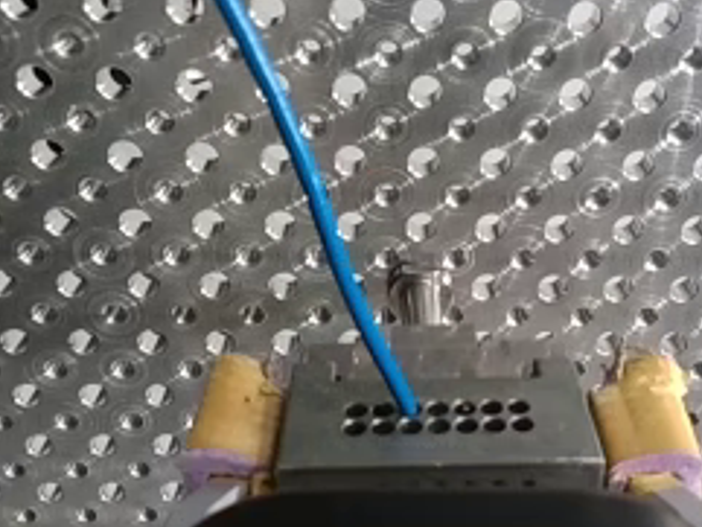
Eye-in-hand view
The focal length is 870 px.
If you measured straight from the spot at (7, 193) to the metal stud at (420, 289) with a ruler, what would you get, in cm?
11.6 cm
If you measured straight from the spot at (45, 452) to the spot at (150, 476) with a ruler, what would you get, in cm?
3.3 cm
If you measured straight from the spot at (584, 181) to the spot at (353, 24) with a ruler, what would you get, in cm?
7.7 cm
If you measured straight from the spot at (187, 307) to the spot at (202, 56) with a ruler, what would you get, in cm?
7.6 cm
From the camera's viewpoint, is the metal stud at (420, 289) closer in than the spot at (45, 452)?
yes
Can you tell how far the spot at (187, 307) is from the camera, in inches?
10.4 in
